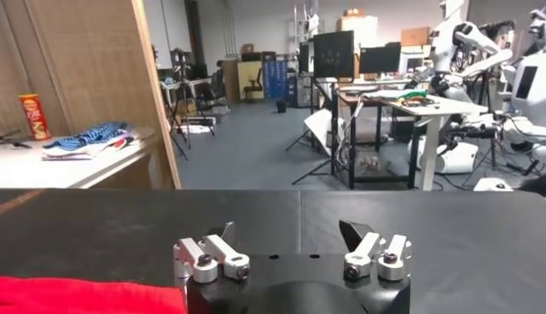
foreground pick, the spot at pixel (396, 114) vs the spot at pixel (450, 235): The spot at pixel (450, 235).
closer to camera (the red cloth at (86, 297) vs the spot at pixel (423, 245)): The red cloth at (86, 297).
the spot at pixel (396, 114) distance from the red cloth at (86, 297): 3930 mm.
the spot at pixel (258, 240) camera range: 470 mm.
